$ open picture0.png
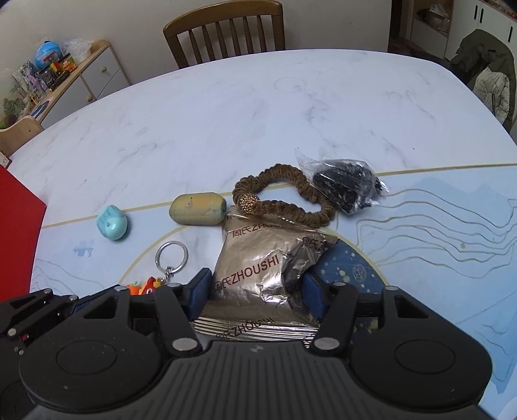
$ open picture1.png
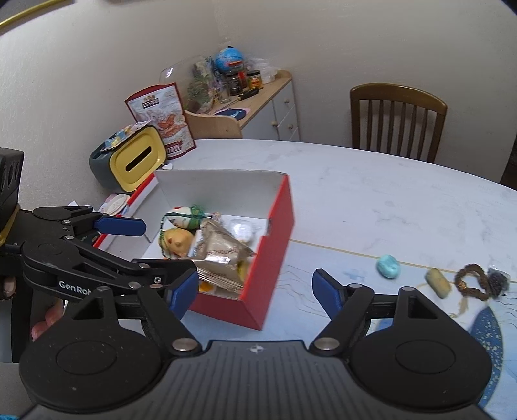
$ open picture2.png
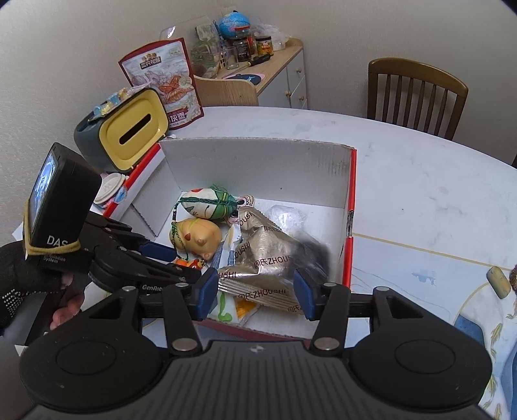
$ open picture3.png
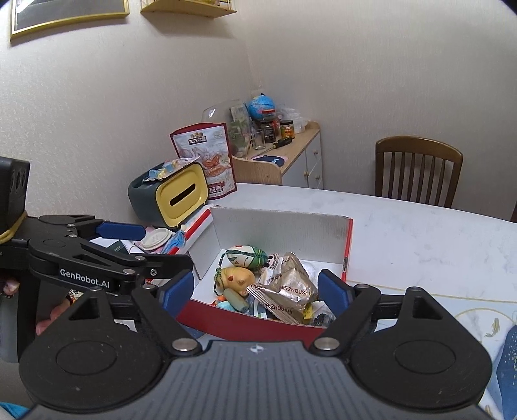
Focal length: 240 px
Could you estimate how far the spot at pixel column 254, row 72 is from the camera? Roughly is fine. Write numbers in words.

one hundred fifteen centimetres

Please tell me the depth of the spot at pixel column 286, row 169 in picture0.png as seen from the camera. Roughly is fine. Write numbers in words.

twenty centimetres

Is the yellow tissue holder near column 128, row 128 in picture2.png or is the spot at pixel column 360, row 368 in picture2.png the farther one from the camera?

the yellow tissue holder near column 128, row 128 in picture2.png

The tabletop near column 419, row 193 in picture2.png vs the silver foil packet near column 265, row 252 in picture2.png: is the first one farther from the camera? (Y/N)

Y

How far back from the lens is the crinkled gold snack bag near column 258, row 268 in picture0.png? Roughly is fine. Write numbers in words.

thirteen centimetres

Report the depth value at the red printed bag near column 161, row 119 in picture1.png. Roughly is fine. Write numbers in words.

sixty-two centimetres

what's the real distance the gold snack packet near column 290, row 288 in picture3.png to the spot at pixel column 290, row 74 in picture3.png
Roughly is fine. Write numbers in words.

one hundred thirteen centimetres

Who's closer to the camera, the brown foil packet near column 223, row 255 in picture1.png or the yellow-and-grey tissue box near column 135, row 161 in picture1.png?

the brown foil packet

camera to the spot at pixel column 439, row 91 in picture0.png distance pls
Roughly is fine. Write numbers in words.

twenty-six centimetres

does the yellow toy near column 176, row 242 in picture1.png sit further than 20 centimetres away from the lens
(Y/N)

Y

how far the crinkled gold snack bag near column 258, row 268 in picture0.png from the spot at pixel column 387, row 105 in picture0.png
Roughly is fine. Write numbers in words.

twenty-six centimetres

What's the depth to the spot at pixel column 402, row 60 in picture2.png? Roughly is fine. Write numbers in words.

sixty-eight centimetres

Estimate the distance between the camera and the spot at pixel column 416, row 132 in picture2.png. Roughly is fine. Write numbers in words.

forty-two centimetres

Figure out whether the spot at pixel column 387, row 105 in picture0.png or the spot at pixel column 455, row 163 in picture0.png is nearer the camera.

the spot at pixel column 455, row 163 in picture0.png

